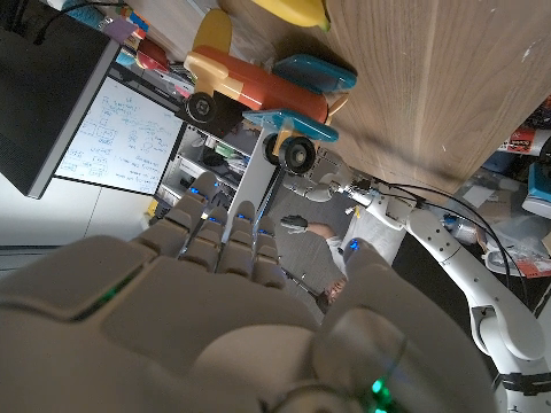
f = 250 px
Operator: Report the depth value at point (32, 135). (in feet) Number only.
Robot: 1.9
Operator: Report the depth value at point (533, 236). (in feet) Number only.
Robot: 4.3
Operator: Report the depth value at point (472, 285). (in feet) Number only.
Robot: 1.7
